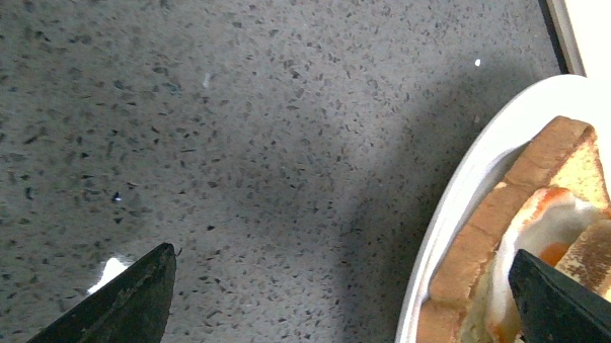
Before approaching the round white plate seen at 594,102, how far must I move horizontally and vertically to be lined up? Answer in metres.
Answer: 0.137 m right / 0.003 m up
depth from camera for the round white plate seen at 594,102
Answer in metres.
Answer: 0.202 m
